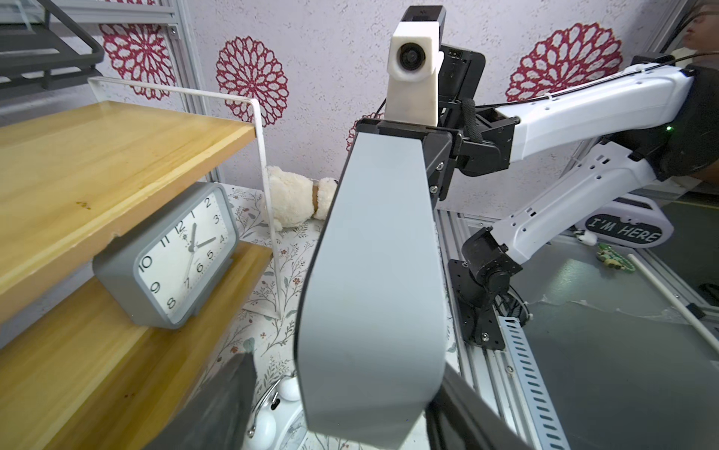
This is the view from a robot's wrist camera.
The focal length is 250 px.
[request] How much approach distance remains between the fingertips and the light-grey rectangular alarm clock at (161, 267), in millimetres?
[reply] 134
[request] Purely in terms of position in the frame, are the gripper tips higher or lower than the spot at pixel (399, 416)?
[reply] higher
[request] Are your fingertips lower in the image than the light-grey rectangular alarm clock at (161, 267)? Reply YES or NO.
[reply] YES
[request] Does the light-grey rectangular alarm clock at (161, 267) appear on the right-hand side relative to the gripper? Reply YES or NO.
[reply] NO
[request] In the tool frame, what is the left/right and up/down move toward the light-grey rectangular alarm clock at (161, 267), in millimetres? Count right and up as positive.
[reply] (-173, -57)
